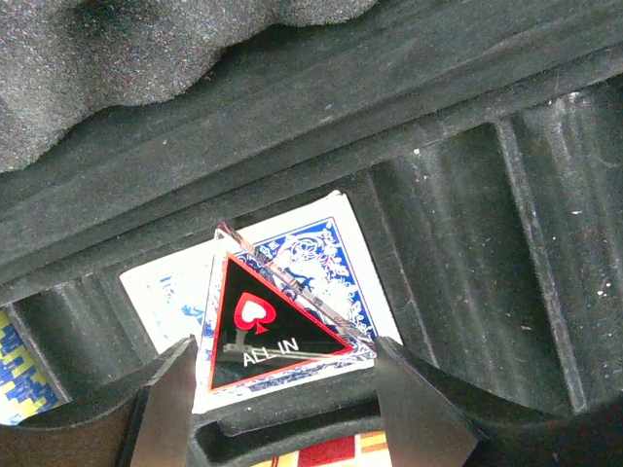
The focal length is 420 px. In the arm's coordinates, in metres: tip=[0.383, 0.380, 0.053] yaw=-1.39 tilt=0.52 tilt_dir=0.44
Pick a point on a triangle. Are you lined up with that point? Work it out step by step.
Triangle: at (270, 331)
Going straight down, the gripper lands at: (290, 334)
Error right in the image ≈ -0.007 m
Error up in the image ≈ 0.000 m
Image right, in the arm's axes = (cos(yaw), sin(yaw)) = (cos(-1.39), sin(-1.39)) = (0.180, -0.984)
Image up, in the arm's axes = (-sin(yaw), cos(yaw)) = (0.984, 0.180)
Move = error right × image right + error up × image up = -0.007 × (0.180, -0.984) + 0.000 × (0.984, 0.180) = (-0.001, 0.007) m
Target = tip + move = (0.383, 0.380) + (-0.001, 0.007) = (0.382, 0.387) m
Distance to move = √((-0.001)² + 0.007²) = 0.007 m
Lined up (within 0.02 m)? 0.007 < 0.02, so yes
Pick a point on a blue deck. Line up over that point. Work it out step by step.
Blue deck: at (317, 253)
Going straight down, the gripper lands at: (290, 334)
Error right in the image ≈ 0.010 m
Error up in the image ≈ 0.030 m
Image right, in the arm's axes = (cos(yaw), sin(yaw)) = (cos(-1.39), sin(-1.39)) = (0.180, -0.984)
Image up, in the arm's axes = (-sin(yaw), cos(yaw)) = (0.984, 0.180)
Move = error right × image right + error up × image up = 0.010 × (0.180, -0.984) + 0.030 × (0.984, 0.180) = (0.031, -0.004) m
Target = tip + move = (0.383, 0.380) + (0.031, -0.004) = (0.414, 0.376) m
Distance to move = √(0.031² + (-0.004)²) = 0.031 m
Lined up already (within 0.02 m)? 0.031 ≥ 0.02, so no
